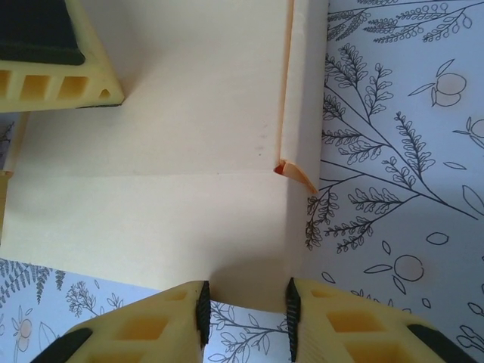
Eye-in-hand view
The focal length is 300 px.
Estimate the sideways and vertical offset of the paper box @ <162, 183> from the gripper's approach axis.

The sideways and vertical offset from the gripper's axis to the paper box @ <162, 183> is 3.1 centimeters to the left and 2.5 centimeters up.

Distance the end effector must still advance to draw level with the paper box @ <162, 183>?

The forward distance from the fingertips along the approach axis to the paper box @ <162, 183> is 3.0 centimeters.

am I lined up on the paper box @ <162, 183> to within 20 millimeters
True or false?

false

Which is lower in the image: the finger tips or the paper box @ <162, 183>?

The finger tips are lower in the image.

